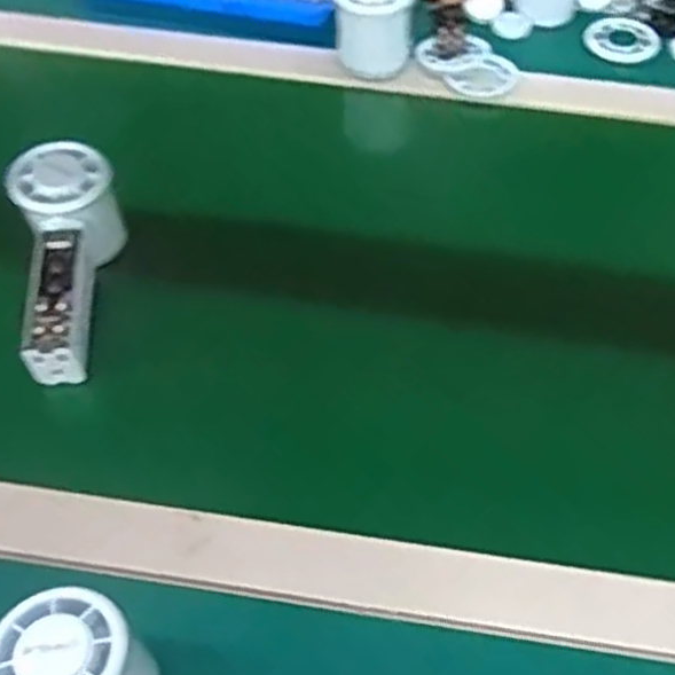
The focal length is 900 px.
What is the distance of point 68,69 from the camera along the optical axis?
1069 millimetres

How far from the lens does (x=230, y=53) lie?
0.801 meters

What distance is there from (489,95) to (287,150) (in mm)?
210

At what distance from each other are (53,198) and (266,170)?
1.091 ft

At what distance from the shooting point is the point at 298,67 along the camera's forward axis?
0.789 m

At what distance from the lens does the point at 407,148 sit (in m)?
0.858

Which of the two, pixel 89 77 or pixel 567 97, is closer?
pixel 567 97

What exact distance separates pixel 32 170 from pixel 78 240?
0.051 metres

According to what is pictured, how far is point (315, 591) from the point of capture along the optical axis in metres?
0.451

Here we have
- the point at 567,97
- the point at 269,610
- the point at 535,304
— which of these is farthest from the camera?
the point at 567,97

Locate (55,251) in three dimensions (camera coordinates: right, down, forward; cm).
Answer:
(-16.5, -4.8, 57.4)

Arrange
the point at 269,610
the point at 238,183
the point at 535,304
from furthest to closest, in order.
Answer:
the point at 238,183
the point at 535,304
the point at 269,610

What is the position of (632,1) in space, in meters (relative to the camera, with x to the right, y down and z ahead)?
(0.255, -0.285, 0.799)

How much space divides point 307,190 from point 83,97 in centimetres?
32.6

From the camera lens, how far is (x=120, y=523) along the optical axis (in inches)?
18.81

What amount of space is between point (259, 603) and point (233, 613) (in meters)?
0.014

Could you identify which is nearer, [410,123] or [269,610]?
[269,610]

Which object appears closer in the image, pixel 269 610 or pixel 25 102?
pixel 269 610

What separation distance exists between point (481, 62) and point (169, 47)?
25.7cm

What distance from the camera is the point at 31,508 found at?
1.628ft

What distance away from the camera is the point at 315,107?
2.722 ft

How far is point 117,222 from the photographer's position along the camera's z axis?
0.610 metres

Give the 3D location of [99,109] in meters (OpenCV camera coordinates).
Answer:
(-0.260, -0.247, 1.094)
